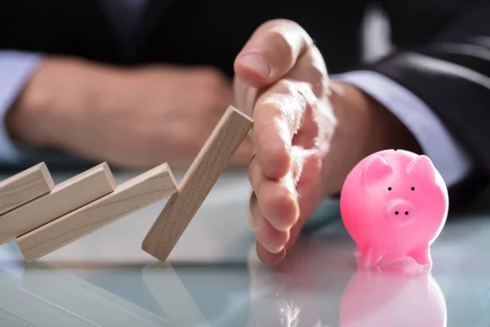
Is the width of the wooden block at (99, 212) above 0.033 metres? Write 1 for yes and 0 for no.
0

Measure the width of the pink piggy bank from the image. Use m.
0.048 metres

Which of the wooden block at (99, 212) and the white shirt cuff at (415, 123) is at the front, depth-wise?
The wooden block

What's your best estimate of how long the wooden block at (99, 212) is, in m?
0.074 metres

